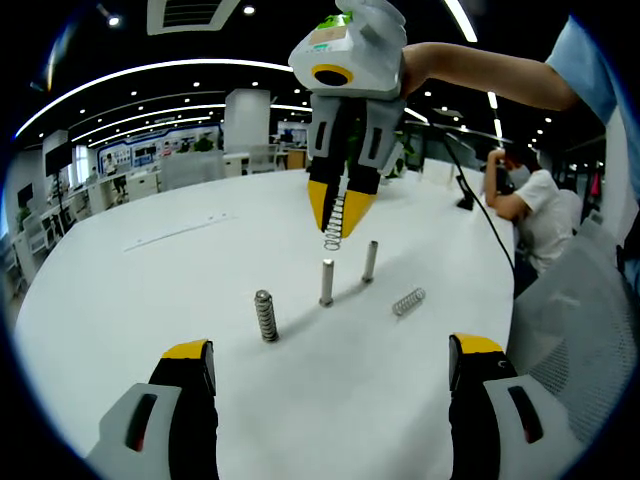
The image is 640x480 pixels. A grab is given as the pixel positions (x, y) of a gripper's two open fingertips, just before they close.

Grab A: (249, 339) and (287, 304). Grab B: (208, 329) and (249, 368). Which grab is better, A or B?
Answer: A

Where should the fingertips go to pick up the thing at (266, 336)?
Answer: [[245, 305], [290, 334]]

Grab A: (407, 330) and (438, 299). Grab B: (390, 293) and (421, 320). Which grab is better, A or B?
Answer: B

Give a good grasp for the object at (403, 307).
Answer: [[401, 296], [418, 310]]

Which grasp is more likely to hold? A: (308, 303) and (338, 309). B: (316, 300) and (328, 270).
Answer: B

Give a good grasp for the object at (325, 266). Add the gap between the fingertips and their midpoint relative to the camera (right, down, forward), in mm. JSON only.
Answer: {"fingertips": [[303, 279], [351, 289]], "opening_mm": 56, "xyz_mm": [-2, 47, 235]}

